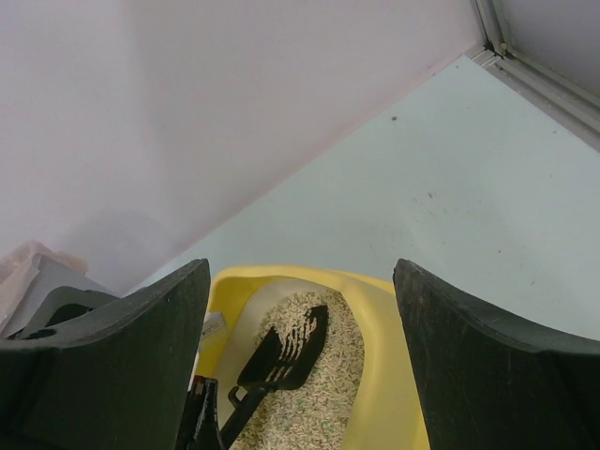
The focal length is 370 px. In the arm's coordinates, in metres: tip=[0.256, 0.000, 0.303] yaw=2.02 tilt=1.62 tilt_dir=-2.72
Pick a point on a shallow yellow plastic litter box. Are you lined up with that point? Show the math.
Shallow yellow plastic litter box: pixel (386, 417)
Going straight down, the gripper lands at: (498, 424)
Gap right in the picture ≈ -0.046 m
Gap up in the picture ≈ -0.013 m
Picture right, in the arm's axes = (cos(yaw), sin(yaw)) = (cos(2.02), sin(2.02)) = (-0.434, 0.901)
Picture up, in the arm's axes = (-sin(yaw), cos(yaw)) = (-0.901, -0.434)
Move = gap right × picture right + gap up × picture up = -0.046 × (-0.434, 0.901) + (-0.013) × (-0.901, -0.434) = (0.032, -0.036) m
New position = tip + move = (0.256, 0.000) + (0.032, -0.036) = (0.288, -0.036) m
Distance to move = √(0.032² + (-0.036)²) = 0.048 m
Lined up (within 0.02 m)? 0.048 ≥ 0.02, so no
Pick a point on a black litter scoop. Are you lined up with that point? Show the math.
Black litter scoop: pixel (277, 366)
Going straight down, the gripper lands at: (498, 424)
Gap right in the picture ≈ -0.214 m
Gap up in the picture ≈ 0.086 m
Picture right, in the arm's axes = (cos(yaw), sin(yaw)) = (cos(2.02), sin(2.02)) = (-0.434, 0.901)
Picture up, in the arm's axes = (-sin(yaw), cos(yaw)) = (-0.901, -0.434)
Move = gap right × picture right + gap up × picture up = -0.214 × (-0.434, 0.901) + 0.086 × (-0.901, -0.434) = (0.015, -0.230) m
New position = tip + move = (0.256, 0.000) + (0.015, -0.230) = (0.271, -0.230) m
Distance to move = √(0.015² + (-0.230)²) = 0.230 m
Lined up (within 0.02 m)? 0.230 ≥ 0.02, so no
